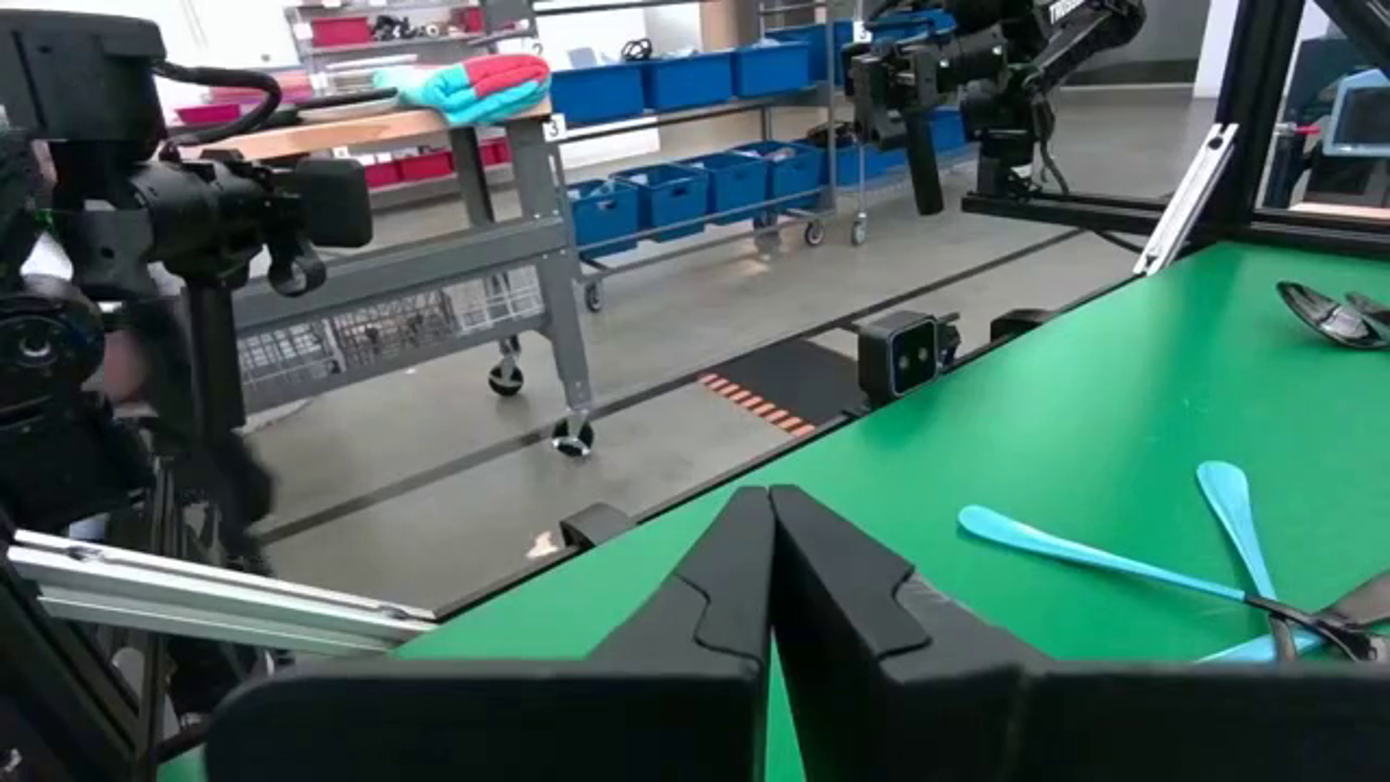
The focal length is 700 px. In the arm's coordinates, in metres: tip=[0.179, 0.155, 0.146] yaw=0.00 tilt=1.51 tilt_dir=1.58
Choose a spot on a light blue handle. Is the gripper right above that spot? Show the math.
Light blue handle: pixel (1223, 481)
Spot straight below the gripper: below the picture
Gap right in the picture ≈ 0.230 m
Gap up in the picture ≈ 0.196 m
Picture right, in the arm's axes = (cos(yaw), sin(yaw)) = (cos(0.00), sin(0.00)) = (1.000, 0.000)
Picture up, in the arm's axes = (-sin(yaw), cos(yaw)) = (0.000, 1.000)
Move = gap right × picture right + gap up × picture up = 0.230 × (1.000, 0.000) + 0.196 × (0.000, 1.000) = (0.230, 0.196) m
New position = tip + move = (0.179, 0.155) + (0.230, 0.196) = (0.409, 0.351) m
Distance to move = √(0.230² + 0.196²) = 0.302 m
Lined up (within 0.02 m)? 0.302 ≥ 0.02, so no
